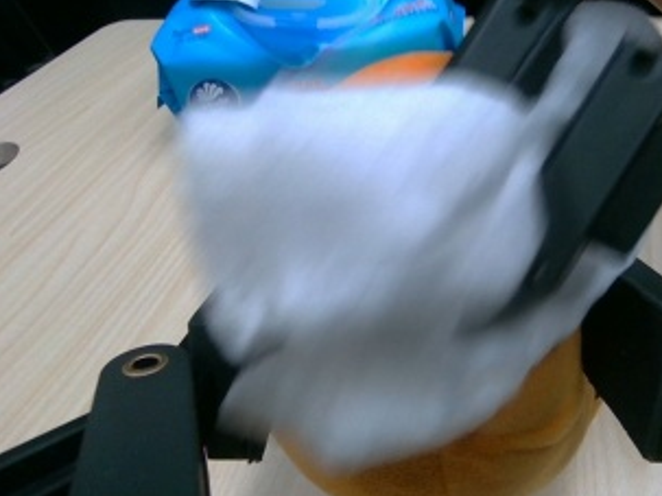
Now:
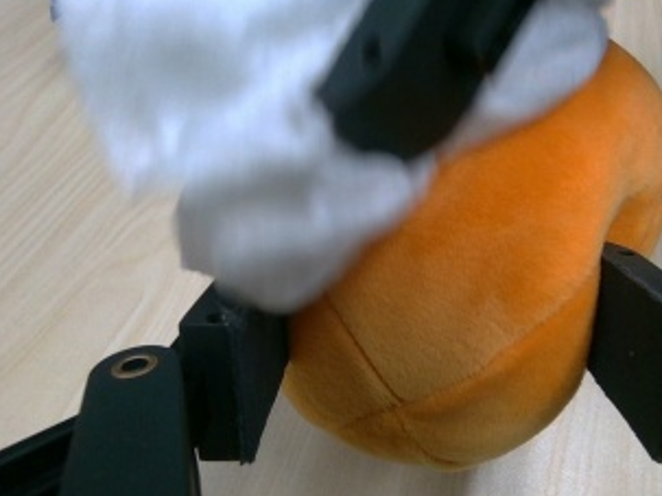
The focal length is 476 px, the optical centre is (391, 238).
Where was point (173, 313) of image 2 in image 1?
hidden
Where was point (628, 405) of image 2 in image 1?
on the gripper
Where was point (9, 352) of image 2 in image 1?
hidden
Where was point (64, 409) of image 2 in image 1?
hidden
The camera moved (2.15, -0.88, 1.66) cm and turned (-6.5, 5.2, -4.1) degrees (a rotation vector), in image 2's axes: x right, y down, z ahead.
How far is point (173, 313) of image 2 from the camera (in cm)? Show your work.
Match in image 1: hidden, so can't triangulate
Depth ~ 19.4 cm
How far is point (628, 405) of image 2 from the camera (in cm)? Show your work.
Match in image 1: it moves with the camera, so can't triangulate
Depth ~ 8.0 cm
